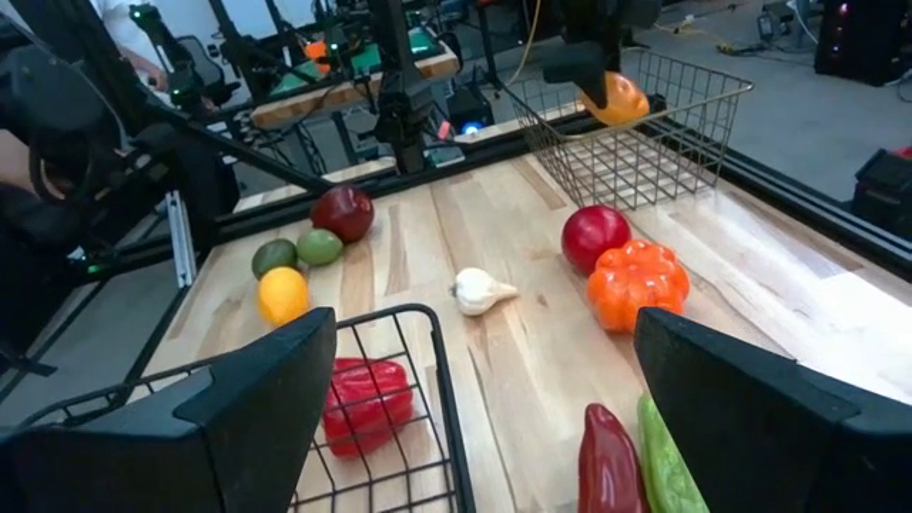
Query: If the wrist camera were remounted upside down, on which side of the gripper would the red chili near <616, 453> show up in its photos, right or left?
Result: left
Query: Which direction, left or right in the image, do you nudge the garlic to move it farther from the red chili near <616, 453>?
Result: left
Query: In a depth image where larger numbers mean farther from the camera, which would have the larger value, the red chili near <616, 453> or the garlic?
Result: the garlic
Query: If you slide a sheet of paper up over the printed photo from its bottom edge, which of the garlic or the red chili near <616, 453> gets hidden first?
Result: the red chili
